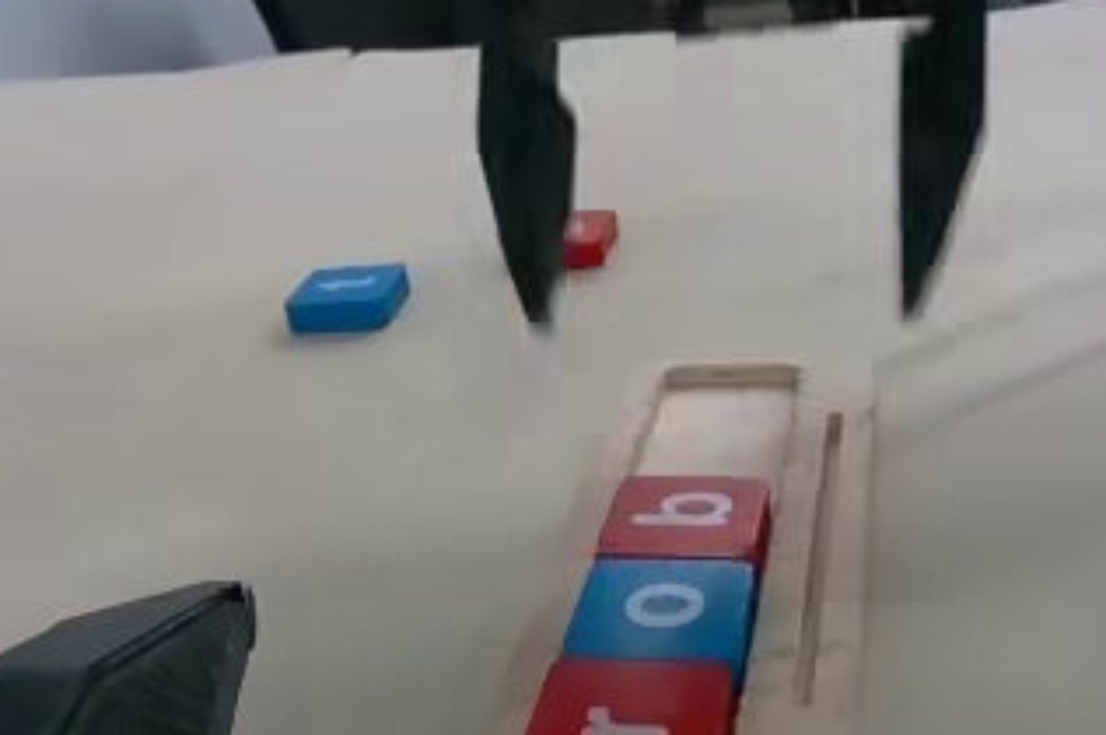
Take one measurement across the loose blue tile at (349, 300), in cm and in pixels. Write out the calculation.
Actual size: about 3.7 cm
Edges: (284, 305), (403, 297)
Size in pixels = sqrt((403 - 284)^2 + (305 - 297)^2) = 119 px
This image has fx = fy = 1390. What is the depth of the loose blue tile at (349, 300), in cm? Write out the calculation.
Depth = focal length * actual size / size in pixels = 1390 * 3.7 / 119 = 43.2 cm
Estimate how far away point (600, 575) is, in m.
0.28
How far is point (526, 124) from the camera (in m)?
0.27
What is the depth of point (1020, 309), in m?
0.39
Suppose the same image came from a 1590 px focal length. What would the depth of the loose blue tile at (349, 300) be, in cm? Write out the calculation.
Depth = focal length * actual size / size in pixels = 1590 * 3.7 / 119 = 49.4 cm
